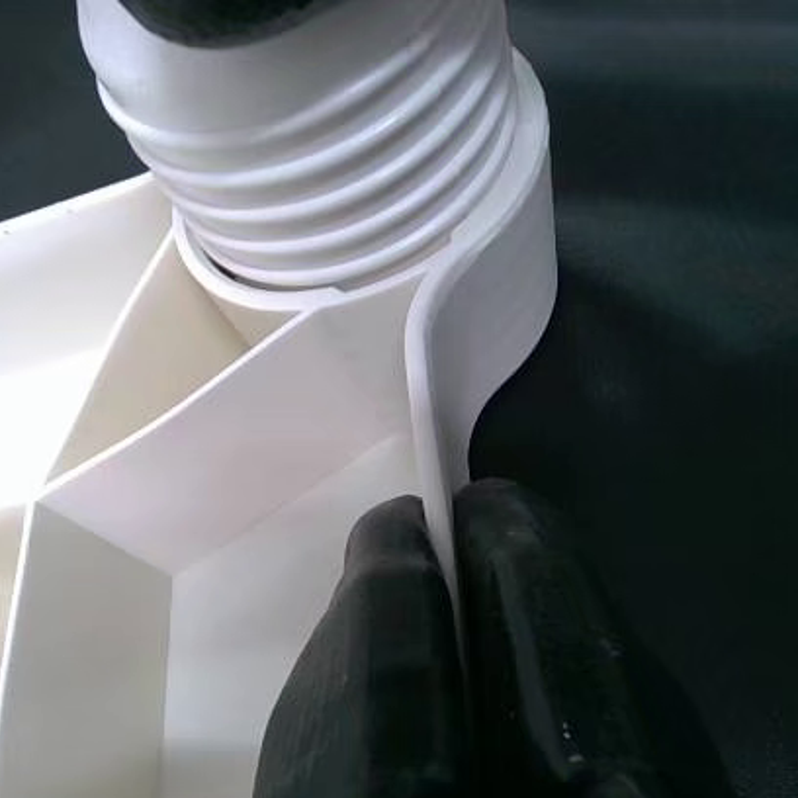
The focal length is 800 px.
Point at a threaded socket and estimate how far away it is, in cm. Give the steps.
Pixel: (335, 177)
Edges: (132, 145), (509, 145)
Apparent size = 509 - 132 = 377 px
Real size ~ 4.7 cm
Distance from the camera = focal length * real size / apparent size = 800 * 4.7 / 377 = 10.0 cm
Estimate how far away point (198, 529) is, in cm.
14.5
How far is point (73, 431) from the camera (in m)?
0.139
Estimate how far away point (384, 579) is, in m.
0.069
